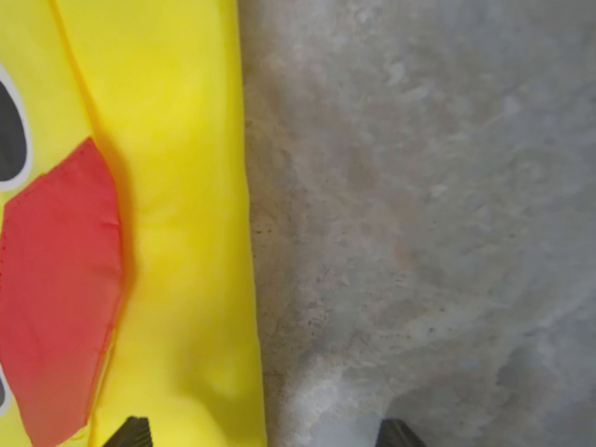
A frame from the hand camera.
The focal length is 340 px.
hand lined up w/ the beak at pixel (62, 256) to within 3.8cm? (Y/N) -> N
how far do the fingers have to go forward to get to the beak
Round it. -> approximately 4cm
